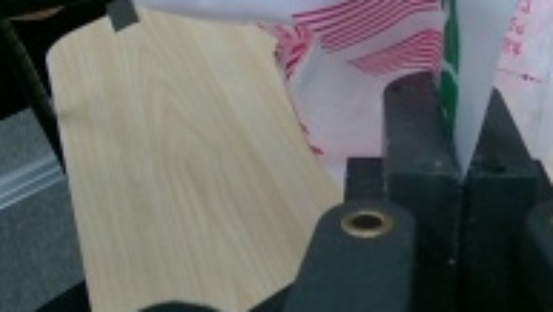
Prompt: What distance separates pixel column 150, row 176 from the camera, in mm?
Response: 384 millimeters

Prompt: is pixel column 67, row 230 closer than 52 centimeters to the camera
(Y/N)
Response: N

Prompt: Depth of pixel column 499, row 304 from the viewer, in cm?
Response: 8.3 centimeters

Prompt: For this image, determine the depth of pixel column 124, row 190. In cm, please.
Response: 38.3 centimeters

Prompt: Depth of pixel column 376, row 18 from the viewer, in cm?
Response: 11.4 centimeters

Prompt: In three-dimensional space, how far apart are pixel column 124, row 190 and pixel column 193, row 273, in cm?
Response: 8.3 centimeters

